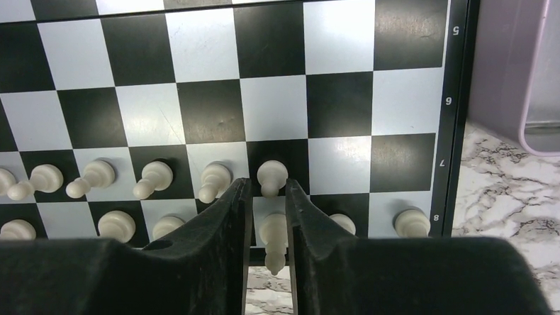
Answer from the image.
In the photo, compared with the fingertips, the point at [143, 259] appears lower.
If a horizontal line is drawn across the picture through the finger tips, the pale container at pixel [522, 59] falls above it.
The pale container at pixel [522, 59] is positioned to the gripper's right.
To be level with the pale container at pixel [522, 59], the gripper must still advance 1.4 centimetres.
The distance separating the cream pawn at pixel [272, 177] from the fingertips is 0.7 centimetres.
